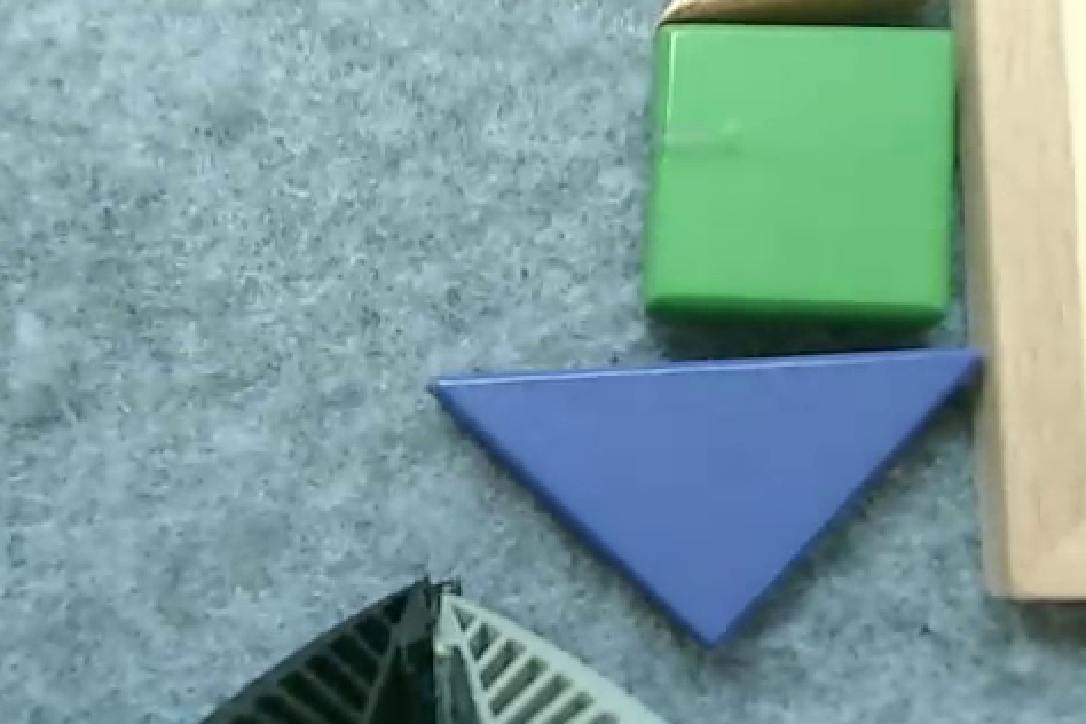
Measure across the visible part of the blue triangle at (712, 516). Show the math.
Physical size ≈ 3.1 cm
Endpoints: (704, 363), (720, 637)
Apparent size = √((720 - 704)² + (637 - 363)²) = 274 px
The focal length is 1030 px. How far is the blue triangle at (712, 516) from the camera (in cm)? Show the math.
Depth = focal length × physical size / apparent size = 1030 × 3.1 / 274 = 11.7 cm
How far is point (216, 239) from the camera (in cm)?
13.2
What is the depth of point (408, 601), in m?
0.119
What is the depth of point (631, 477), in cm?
11.7
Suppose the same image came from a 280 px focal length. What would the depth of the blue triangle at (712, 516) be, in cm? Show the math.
Depth = focal length × physical size / apparent size = 280 × 3.1 / 274 = 3.2 cm
